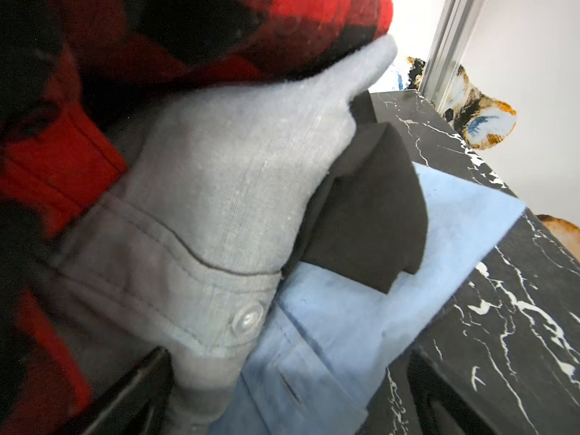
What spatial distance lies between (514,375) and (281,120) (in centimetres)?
19.9

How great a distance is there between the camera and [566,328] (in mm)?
165

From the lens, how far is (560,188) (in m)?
0.25

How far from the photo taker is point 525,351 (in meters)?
0.16

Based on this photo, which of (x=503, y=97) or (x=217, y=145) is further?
(x=503, y=97)

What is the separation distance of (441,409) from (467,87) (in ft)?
1.42

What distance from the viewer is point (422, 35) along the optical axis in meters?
0.38

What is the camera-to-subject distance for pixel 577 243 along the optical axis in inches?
9.40

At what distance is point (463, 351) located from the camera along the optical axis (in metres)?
0.16

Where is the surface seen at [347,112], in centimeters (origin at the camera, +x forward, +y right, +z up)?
(9.1, 2.1, 3.6)

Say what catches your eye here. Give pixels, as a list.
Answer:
- light blue cloth (461, 214)
- black cloth (367, 211)
- grey cuff (198, 263)
- clear button (247, 318)

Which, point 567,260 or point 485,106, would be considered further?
point 485,106

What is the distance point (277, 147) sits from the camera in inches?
3.29

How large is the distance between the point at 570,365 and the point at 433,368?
16.1 cm

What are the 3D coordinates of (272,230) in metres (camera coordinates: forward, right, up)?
(0.086, -0.006, -0.004)

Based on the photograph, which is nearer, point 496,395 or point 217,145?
point 217,145

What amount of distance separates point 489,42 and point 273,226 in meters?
0.42

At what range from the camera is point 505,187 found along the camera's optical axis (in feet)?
0.83
